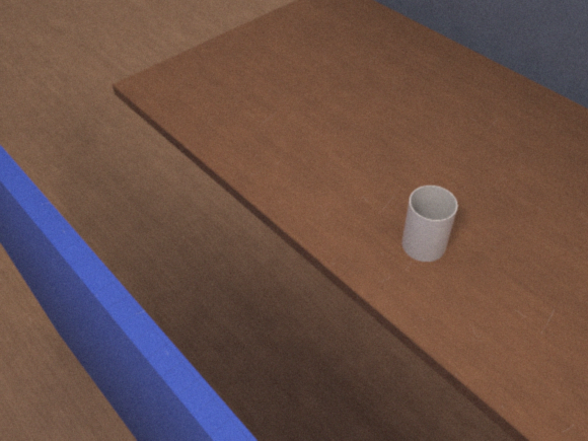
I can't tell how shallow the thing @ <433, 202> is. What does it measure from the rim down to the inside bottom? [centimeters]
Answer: 9.8
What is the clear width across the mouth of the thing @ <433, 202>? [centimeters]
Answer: 6.9
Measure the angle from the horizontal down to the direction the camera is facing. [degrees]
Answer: 50
